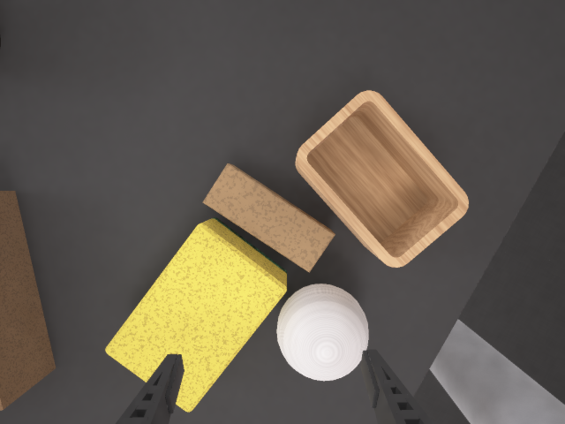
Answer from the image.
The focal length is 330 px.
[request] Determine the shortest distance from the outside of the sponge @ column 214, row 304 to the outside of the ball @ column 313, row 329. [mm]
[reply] 6 millimetres
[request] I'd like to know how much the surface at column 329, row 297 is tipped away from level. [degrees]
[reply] 66 deg
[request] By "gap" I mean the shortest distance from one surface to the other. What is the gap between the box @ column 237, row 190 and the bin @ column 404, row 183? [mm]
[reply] 9 millimetres
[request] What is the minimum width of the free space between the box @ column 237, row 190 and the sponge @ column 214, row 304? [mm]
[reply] 8 millimetres
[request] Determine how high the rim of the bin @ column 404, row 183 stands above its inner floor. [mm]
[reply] 42 millimetres
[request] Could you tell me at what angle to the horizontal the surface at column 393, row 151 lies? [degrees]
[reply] 89 deg
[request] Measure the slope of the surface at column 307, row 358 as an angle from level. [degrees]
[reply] 24 deg
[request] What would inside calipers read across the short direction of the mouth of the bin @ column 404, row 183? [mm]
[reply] 47 millimetres
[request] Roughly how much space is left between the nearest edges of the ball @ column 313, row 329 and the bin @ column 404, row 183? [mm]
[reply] 29 millimetres
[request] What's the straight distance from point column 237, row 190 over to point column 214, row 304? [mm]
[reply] 70 millimetres
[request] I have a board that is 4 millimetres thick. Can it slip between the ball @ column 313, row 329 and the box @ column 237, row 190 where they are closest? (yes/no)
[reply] yes
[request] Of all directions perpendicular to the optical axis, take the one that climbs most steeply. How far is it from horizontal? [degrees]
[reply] 5 deg
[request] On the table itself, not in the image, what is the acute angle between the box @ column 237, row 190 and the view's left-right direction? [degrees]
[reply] 34 deg
